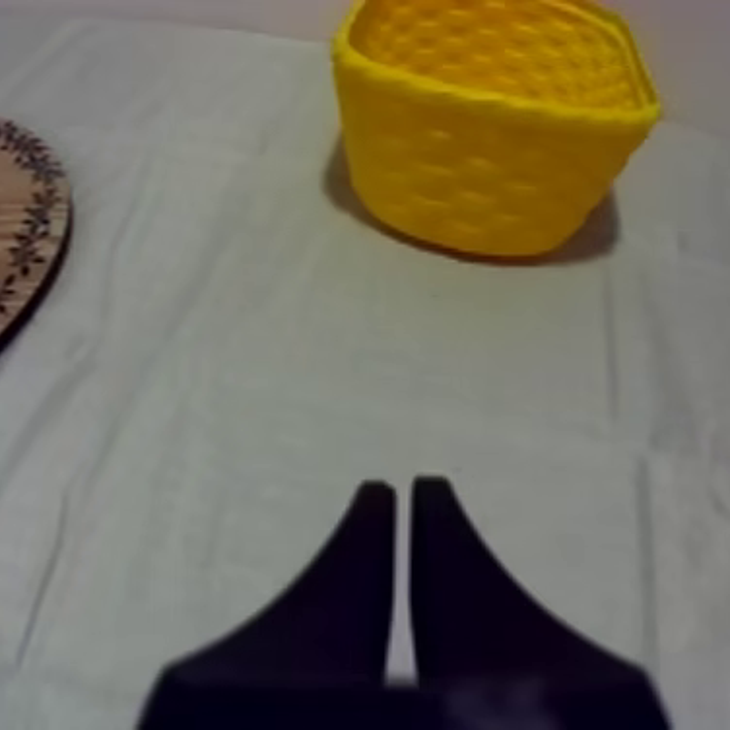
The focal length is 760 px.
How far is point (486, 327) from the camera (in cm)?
39.4
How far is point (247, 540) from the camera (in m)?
0.286
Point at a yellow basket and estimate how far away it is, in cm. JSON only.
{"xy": [499, 107], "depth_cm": 34.4}
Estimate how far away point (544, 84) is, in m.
0.533
